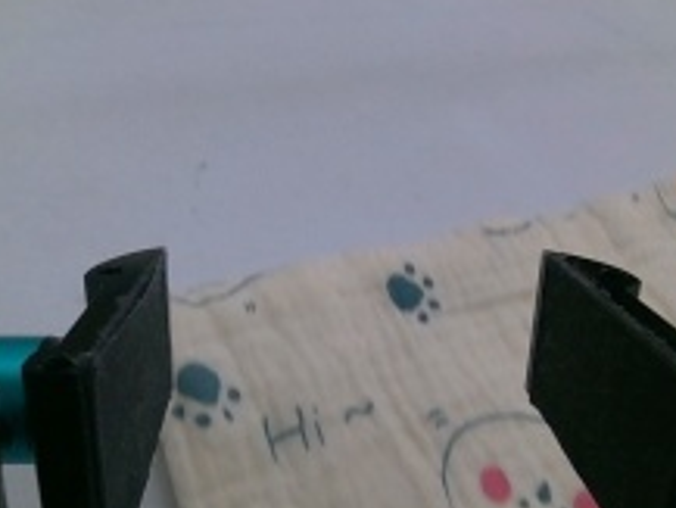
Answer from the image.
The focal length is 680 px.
The depth of the point at (60, 107) is 192 millimetres.
Of the point at (627, 447) and the point at (471, 157), the one nearer the lens is the point at (627, 447).
The 3D distance between the point at (627, 447) and the point at (191, 291) comes to 111 millimetres.
When the point at (228, 1) and the point at (191, 291) are compared by camera distance, the farther is the point at (228, 1).
The photo places the point at (285, 278) at a depth of 178 millimetres.
